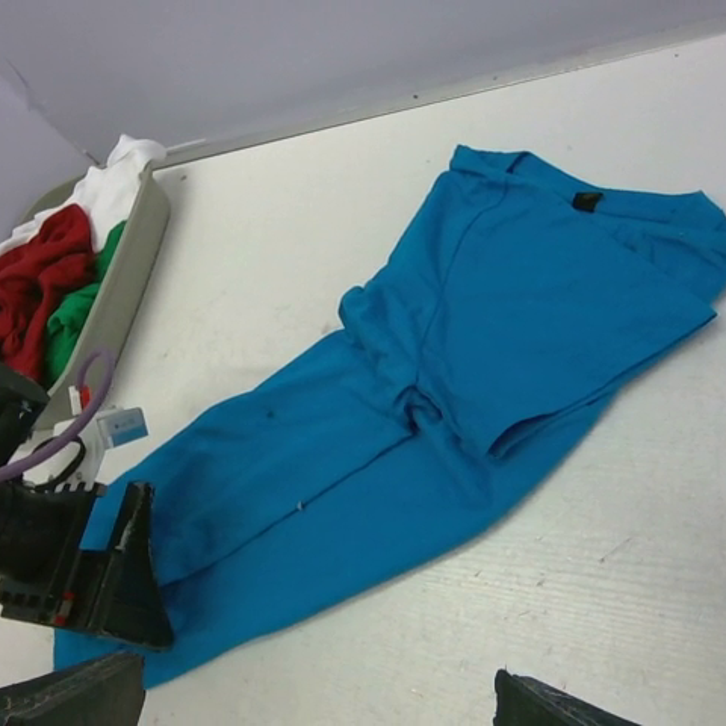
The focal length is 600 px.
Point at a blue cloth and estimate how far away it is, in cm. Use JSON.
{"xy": [516, 306], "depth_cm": 39.3}
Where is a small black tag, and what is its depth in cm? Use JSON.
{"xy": [586, 200], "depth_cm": 40.1}
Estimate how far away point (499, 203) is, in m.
0.432
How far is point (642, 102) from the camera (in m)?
0.408
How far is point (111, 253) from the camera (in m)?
0.609
